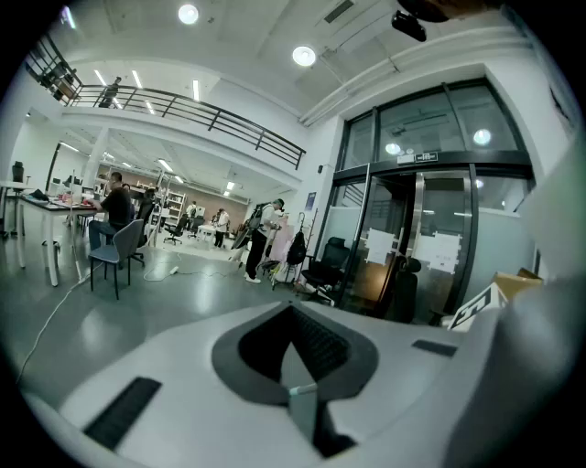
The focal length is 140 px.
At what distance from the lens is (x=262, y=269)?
10.211 ft

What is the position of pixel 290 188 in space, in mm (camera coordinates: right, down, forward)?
(-42, -1312, 3779)

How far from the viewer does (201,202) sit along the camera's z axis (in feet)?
14.76

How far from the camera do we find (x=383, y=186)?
2.11 metres

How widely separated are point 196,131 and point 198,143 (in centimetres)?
26.2

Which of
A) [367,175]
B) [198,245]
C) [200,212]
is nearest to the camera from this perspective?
[367,175]

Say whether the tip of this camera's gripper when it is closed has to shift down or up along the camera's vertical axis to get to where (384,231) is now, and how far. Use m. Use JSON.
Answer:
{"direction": "up", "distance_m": 0.107}

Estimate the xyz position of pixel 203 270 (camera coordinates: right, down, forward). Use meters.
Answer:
(-1.640, 0.654, 2.268)

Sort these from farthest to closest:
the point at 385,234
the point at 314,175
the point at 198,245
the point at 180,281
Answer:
1. the point at 198,245
2. the point at 314,175
3. the point at 385,234
4. the point at 180,281

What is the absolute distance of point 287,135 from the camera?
3.33 metres

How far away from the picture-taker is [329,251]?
2.53 m

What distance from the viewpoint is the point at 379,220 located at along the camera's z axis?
208.2 centimetres

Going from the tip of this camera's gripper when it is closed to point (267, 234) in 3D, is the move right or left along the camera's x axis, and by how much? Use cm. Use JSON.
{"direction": "left", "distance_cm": 44.4}

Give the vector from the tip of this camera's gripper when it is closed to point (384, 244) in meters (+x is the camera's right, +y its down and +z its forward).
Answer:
(1.435, 0.096, 1.824)

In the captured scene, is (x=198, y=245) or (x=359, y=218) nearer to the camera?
(x=359, y=218)

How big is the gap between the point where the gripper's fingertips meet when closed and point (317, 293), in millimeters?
2406

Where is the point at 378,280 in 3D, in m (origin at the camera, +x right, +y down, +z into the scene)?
(1.330, 0.698, 1.870)

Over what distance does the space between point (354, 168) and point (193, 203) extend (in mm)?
5081

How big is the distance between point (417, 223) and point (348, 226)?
1.24 meters

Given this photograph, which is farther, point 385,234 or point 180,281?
point 385,234

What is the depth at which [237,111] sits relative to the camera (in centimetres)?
252.1

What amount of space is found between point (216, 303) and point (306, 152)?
4.19 metres

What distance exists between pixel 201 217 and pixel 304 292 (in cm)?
444.8

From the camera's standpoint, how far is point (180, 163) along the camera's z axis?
3.23 metres

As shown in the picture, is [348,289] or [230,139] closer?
[348,289]

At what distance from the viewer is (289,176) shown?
11.401 ft

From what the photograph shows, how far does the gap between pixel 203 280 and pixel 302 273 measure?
1586 millimetres
